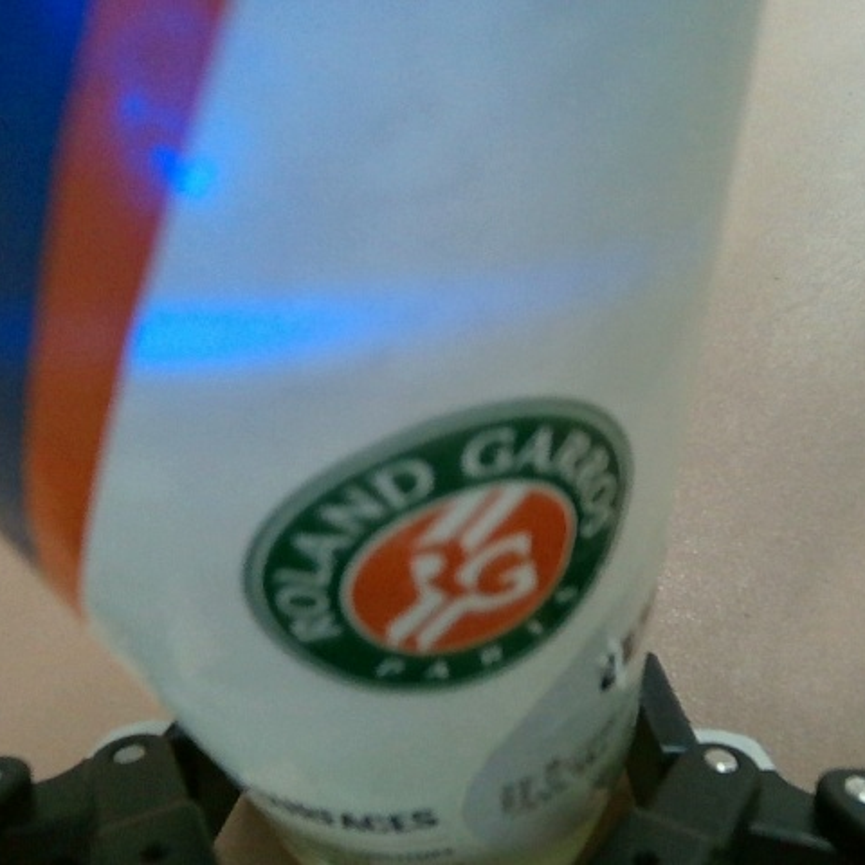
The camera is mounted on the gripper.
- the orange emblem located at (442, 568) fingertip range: 104 mm
